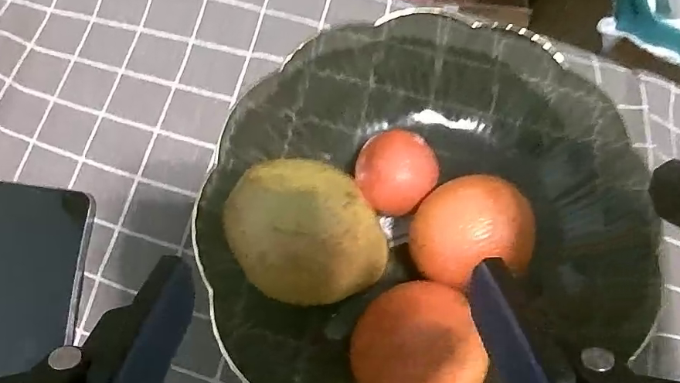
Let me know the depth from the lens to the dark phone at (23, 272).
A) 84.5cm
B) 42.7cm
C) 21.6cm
C
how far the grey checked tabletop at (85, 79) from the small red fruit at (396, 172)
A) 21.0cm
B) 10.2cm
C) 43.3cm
A
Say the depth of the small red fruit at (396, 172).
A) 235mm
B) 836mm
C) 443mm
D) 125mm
A
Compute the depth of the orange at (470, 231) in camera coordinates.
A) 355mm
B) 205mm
B
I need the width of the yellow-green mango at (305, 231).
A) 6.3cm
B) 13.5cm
A
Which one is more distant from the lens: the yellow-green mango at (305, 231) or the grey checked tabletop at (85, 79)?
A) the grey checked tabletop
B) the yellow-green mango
A
